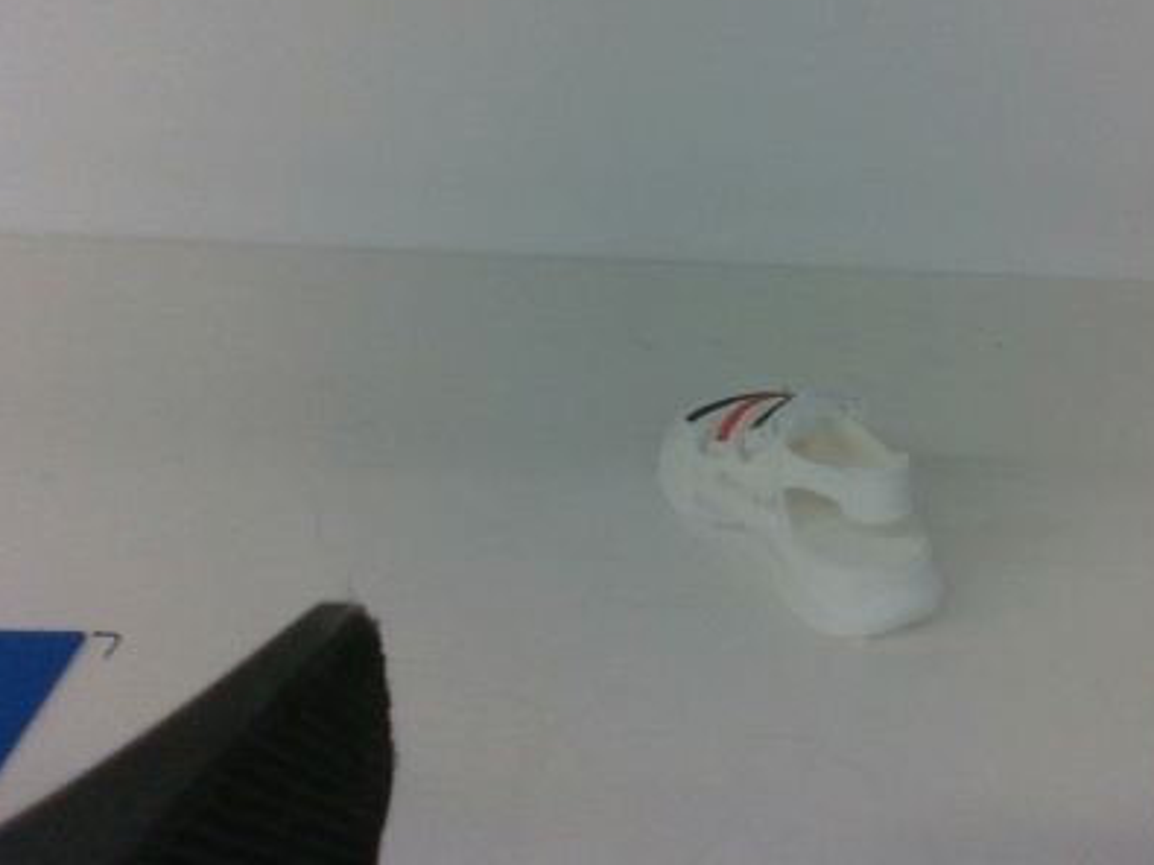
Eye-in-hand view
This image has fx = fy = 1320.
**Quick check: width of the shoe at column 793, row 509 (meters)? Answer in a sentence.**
A gripper closing on the shoe at column 793, row 509 needs an opening of about 0.056 meters.

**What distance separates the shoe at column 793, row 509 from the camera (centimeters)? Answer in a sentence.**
The range from the camera to the shoe at column 793, row 509 is 41.1 centimeters.

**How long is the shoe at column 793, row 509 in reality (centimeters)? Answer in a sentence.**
The maximum extent of the shoe at column 793, row 509 is roughly 10.2 centimeters.

